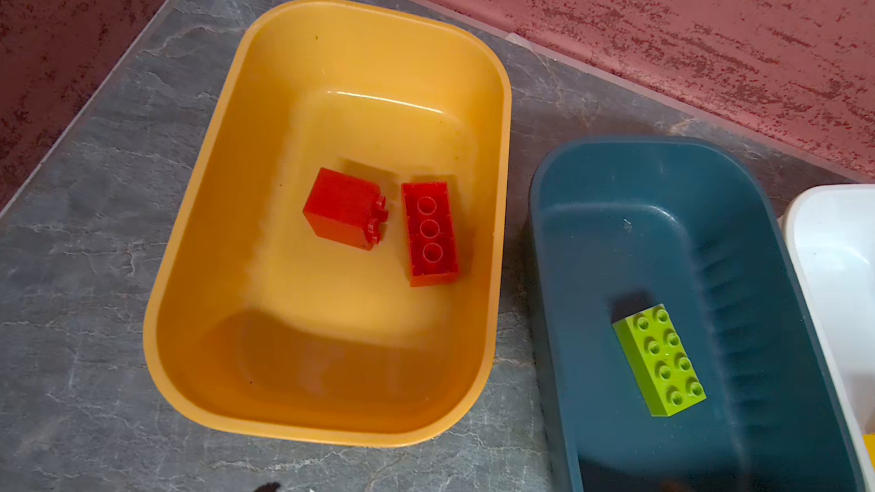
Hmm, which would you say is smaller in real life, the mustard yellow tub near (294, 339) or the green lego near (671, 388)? green lego
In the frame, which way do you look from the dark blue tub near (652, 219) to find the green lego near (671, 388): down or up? down
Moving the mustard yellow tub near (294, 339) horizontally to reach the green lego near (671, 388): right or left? right
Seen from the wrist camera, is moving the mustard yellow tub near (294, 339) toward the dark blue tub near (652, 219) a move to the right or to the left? right
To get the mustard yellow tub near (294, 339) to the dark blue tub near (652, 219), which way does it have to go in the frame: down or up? up
